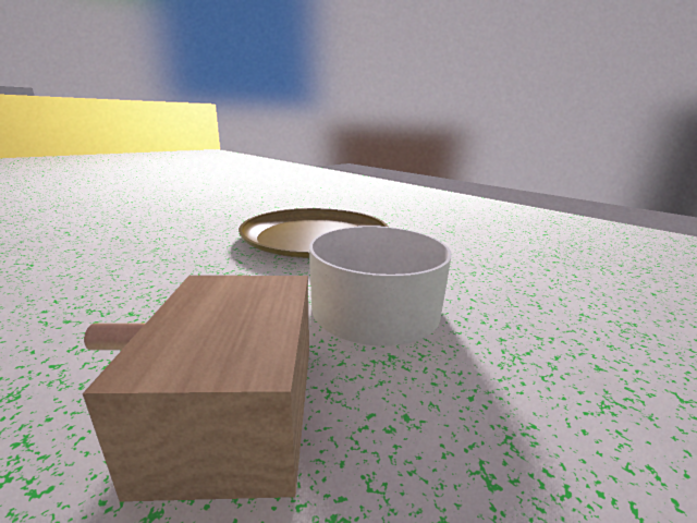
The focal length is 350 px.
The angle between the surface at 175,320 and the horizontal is 0 degrees.
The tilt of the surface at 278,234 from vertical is 90 degrees.
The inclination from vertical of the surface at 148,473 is 0 degrees.
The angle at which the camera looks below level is 23 degrees.
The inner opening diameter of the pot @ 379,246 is 9.9 cm.
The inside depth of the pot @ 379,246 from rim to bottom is 5.0 cm.
